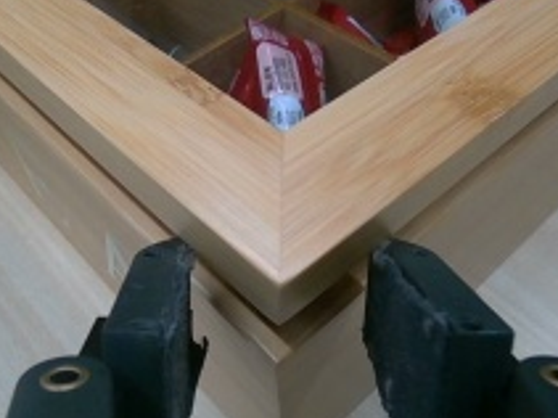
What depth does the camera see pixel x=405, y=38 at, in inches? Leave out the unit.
8.4
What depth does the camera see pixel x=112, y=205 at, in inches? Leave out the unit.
4.5
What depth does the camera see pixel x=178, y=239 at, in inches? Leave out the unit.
3.7
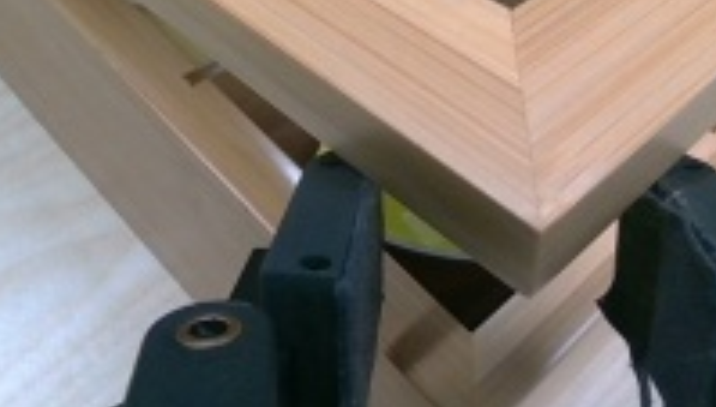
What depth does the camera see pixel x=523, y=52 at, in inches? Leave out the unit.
3.3
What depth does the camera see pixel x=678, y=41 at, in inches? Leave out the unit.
3.3
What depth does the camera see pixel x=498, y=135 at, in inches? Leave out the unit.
3.1
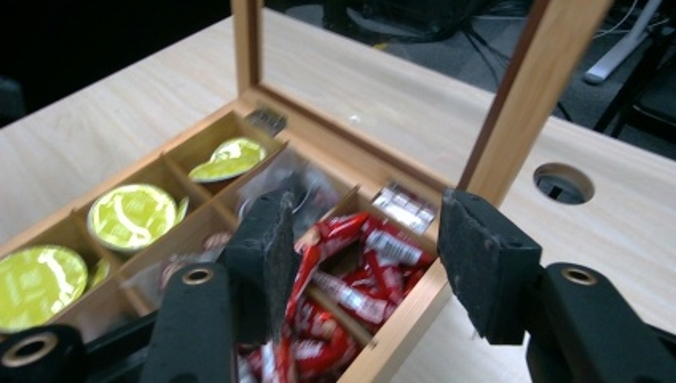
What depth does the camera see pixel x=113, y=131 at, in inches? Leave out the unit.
16.1
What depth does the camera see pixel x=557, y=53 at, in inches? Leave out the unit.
5.3
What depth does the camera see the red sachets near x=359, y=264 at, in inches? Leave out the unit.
9.0
